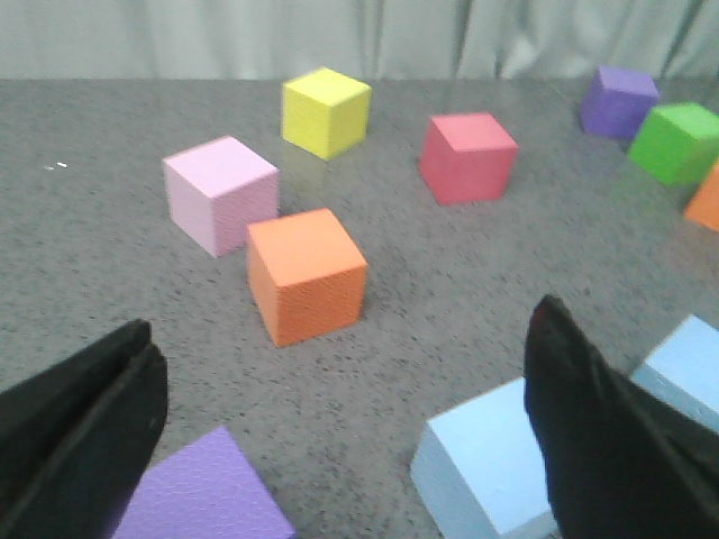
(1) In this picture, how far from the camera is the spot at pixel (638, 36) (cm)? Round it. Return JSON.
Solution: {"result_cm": 74}
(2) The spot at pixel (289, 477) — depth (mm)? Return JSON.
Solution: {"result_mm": 298}
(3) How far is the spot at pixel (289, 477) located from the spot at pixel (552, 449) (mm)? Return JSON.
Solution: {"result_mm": 233}
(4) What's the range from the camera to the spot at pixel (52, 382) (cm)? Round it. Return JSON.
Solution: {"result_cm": 7}
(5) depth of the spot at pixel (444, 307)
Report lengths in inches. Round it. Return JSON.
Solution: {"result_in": 16}
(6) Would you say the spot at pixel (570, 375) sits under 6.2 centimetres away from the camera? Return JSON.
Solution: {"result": false}
